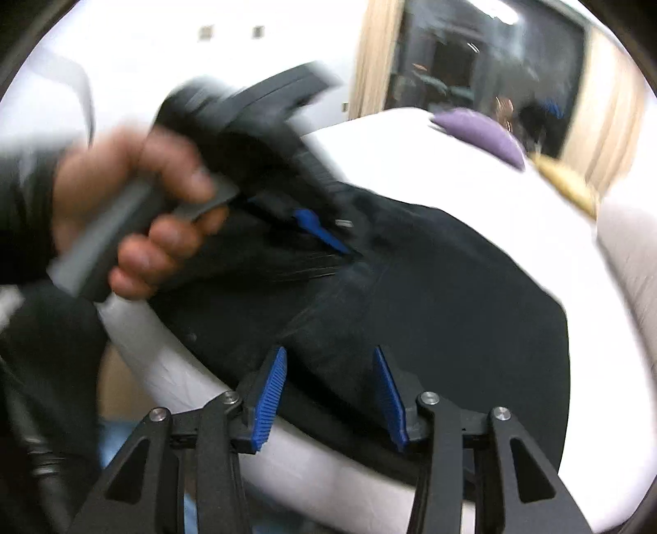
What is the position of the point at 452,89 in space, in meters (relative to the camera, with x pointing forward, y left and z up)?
(1.990, -1.395, 2.202)

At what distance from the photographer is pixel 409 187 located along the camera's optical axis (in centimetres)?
39.1

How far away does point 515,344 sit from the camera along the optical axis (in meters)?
0.152

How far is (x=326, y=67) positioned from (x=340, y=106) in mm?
539

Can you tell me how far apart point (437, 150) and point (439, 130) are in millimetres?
364

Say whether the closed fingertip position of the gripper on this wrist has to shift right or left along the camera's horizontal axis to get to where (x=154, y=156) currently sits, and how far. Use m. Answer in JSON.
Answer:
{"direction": "left", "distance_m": 0.082}

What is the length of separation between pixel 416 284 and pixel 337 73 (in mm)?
2433

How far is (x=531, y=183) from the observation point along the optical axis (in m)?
0.654

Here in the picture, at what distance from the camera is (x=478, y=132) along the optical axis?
0.677 metres

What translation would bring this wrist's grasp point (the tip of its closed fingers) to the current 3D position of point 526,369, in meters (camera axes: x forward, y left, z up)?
(0.010, -0.146, -0.027)

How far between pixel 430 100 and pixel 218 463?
10.979 feet

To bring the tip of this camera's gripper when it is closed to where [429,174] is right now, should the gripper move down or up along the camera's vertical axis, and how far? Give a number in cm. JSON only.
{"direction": "up", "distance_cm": 25.7}

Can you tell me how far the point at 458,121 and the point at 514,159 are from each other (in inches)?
9.81

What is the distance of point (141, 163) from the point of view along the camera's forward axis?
8.7 centimetres

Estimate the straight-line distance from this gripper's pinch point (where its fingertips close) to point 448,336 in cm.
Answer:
8.9

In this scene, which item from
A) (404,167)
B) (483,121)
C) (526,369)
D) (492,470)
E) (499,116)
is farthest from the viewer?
(499,116)

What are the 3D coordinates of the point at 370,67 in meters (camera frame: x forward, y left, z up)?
(1.682, -0.384, 1.995)

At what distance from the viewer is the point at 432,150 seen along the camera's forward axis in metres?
0.584

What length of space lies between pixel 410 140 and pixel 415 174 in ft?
0.882

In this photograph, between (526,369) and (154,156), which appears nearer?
(154,156)

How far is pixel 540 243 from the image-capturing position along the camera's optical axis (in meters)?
0.361

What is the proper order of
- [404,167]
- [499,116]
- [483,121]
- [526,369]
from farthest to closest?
[499,116], [483,121], [404,167], [526,369]

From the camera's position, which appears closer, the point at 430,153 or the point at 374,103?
the point at 430,153

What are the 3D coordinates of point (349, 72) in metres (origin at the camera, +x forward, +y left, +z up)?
(1.821, -0.197, 2.041)

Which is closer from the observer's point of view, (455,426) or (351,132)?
(455,426)

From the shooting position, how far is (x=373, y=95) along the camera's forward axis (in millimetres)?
1927

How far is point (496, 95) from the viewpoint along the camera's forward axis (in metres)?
1.650
